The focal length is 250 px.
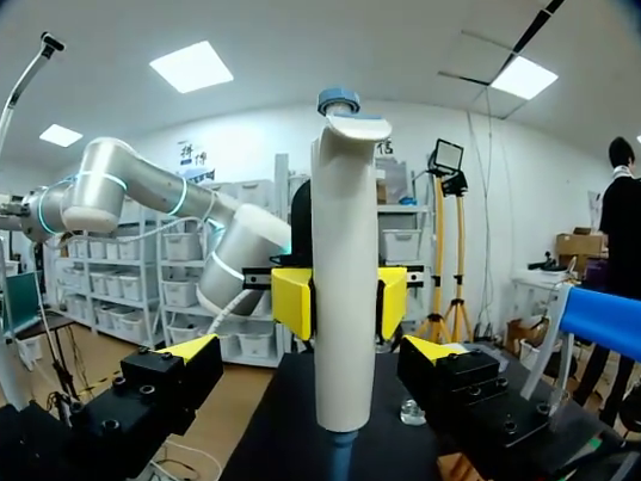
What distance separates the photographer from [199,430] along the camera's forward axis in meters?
1.040

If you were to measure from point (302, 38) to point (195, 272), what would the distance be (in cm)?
242.4

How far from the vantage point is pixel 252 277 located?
0.604 ft

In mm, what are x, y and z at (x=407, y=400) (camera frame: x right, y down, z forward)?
(163, 290, 374)

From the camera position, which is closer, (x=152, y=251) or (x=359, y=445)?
(x=359, y=445)

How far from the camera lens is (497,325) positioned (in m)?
2.182

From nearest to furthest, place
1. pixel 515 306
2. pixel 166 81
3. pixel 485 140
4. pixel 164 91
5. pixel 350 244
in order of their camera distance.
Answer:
pixel 350 244
pixel 166 81
pixel 164 91
pixel 515 306
pixel 485 140

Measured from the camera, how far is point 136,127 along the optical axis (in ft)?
7.844

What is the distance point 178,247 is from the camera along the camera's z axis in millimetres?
1893

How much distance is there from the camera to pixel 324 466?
0.871ft

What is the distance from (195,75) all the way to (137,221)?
1469mm

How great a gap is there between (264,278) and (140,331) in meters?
2.608

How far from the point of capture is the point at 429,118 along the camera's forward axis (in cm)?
232.8

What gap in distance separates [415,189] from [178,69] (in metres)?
2.460

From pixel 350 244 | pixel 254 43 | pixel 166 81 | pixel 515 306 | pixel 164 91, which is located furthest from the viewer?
pixel 515 306

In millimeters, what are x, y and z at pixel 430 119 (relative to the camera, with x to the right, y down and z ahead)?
(1194, -1312, 2326)

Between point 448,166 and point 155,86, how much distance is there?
8.941 ft

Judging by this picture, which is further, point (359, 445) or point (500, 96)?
point (500, 96)

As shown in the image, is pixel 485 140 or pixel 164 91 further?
pixel 485 140

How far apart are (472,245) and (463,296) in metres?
0.528

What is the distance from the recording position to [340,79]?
6.658 ft

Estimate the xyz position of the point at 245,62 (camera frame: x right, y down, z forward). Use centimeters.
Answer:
(-62.5, -153.6, 169.9)

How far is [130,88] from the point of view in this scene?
1.630 meters
